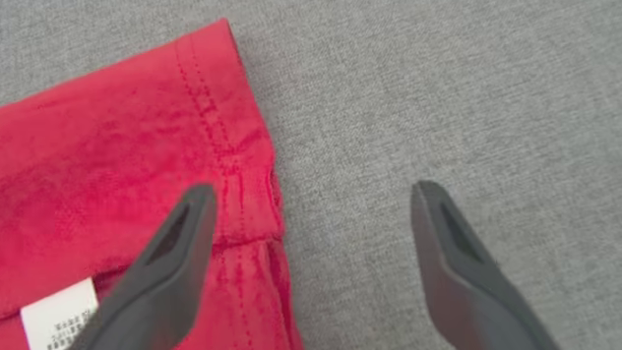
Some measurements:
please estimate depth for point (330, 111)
That's 15.3 cm.
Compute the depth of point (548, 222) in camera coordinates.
About 13.6 cm from the camera.
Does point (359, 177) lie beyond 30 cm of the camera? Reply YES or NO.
NO.
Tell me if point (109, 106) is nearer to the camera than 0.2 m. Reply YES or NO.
YES.
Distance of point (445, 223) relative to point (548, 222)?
Estimated: 5.8 cm.
